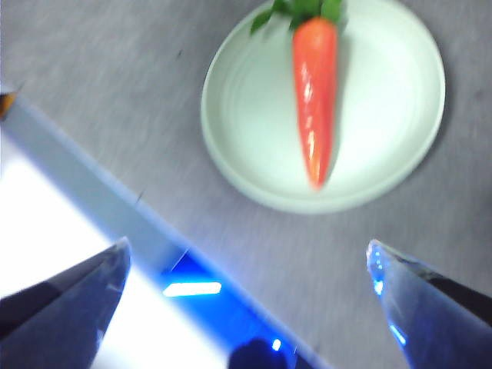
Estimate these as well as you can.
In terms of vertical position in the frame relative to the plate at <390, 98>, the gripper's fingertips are further down.
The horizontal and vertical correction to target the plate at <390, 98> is 12 cm right and 3 cm up.
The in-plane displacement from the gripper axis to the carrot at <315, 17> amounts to 5 cm right and 10 cm up.
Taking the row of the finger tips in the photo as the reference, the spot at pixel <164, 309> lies below it.
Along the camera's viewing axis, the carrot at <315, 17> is 29 cm out.
